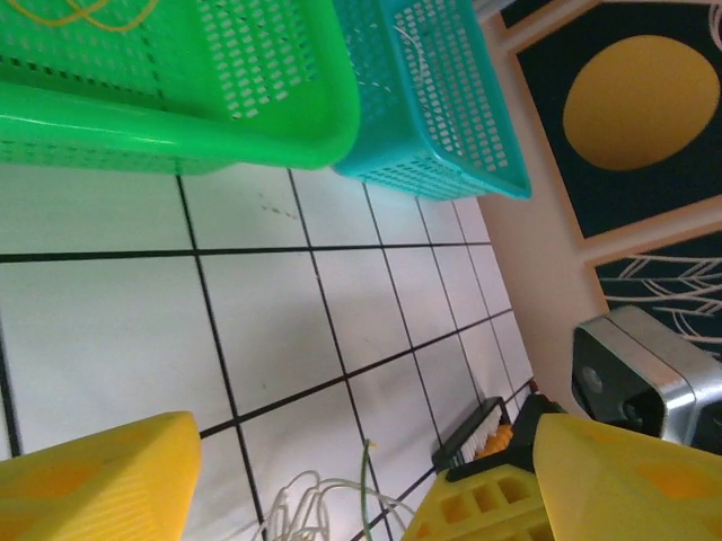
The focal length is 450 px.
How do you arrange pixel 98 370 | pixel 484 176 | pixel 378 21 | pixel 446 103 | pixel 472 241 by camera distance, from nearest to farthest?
pixel 98 370
pixel 378 21
pixel 484 176
pixel 446 103
pixel 472 241

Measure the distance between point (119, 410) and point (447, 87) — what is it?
507 mm

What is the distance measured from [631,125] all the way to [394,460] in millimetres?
559

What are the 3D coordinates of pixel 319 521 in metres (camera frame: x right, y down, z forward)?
(-0.024, 0.153, 0.273)

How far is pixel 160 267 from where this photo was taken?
24.2cm

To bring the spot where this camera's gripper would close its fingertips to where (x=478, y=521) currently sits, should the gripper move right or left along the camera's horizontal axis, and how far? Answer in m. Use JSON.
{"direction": "right", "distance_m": 0.041}

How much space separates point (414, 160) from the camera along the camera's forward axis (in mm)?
350

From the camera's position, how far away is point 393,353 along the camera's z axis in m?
0.386

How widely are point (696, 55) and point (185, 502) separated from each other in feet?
2.424

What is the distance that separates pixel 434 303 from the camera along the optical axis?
46.9 centimetres

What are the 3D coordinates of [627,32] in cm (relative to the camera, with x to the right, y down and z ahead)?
(36.8, -33.0, 60.5)

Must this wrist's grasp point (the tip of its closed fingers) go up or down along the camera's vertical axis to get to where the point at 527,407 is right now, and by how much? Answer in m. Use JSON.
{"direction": "down", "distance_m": 0.028}

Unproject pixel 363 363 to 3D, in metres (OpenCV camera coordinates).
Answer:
(0.004, 0.071, 0.351)

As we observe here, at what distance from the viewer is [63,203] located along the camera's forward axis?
0.213 metres

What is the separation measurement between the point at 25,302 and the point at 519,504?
0.215 m

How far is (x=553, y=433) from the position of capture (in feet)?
0.282

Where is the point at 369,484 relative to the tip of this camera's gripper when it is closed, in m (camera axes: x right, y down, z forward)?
(0.006, 0.116, 0.222)

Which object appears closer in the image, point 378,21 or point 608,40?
point 378,21

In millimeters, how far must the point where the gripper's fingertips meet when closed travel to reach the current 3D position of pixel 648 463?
51

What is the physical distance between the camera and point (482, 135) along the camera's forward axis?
528 millimetres

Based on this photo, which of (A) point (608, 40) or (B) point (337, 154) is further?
(A) point (608, 40)

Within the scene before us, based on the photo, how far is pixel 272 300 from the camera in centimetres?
29.8

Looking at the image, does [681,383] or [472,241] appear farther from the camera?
[472,241]

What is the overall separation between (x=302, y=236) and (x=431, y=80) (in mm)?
337

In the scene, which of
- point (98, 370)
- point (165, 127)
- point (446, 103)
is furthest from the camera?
point (446, 103)

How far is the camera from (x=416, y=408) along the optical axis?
0.388m

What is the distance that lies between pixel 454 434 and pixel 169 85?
36.9 centimetres
